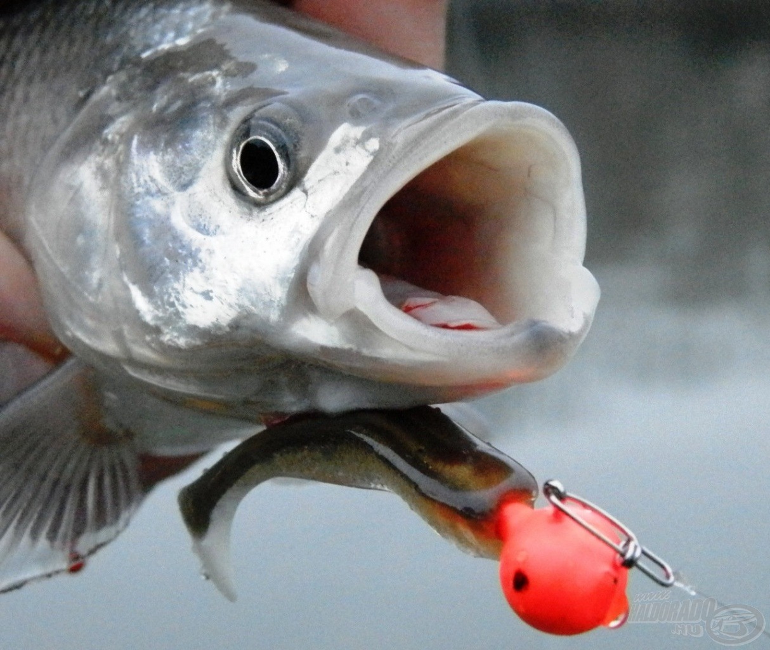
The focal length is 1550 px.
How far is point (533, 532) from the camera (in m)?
0.197
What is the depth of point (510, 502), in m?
0.209
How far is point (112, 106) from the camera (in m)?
0.268
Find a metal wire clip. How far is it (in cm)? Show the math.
Location: (621, 548)
Opposite edges: (544, 484), (673, 581)
Span in pixels = √((673 - 544)² + (581 - 484)²) = 161 px
True span ≈ 2.0 cm
Distance from the camera = focal length × true span / span in pixels = 1550 × 2.0 / 161 = 19.3 cm
